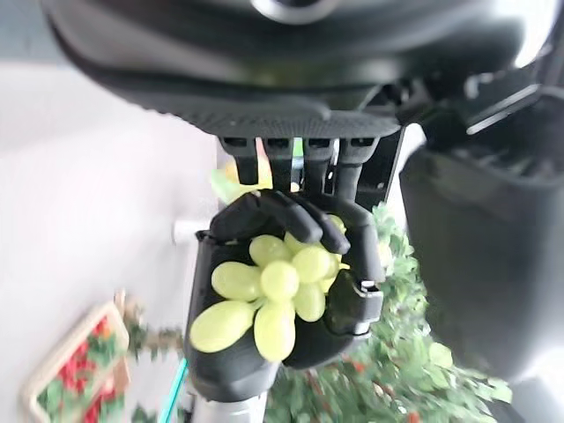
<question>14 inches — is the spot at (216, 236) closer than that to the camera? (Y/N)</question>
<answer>Y.</answer>
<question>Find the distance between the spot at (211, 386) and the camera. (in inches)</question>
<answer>Maybe 6.2 inches.</answer>
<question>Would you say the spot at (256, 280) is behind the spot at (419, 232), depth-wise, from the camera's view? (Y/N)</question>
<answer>Y.</answer>
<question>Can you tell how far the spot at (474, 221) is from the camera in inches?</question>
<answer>Approximately 2.4 inches.</answer>
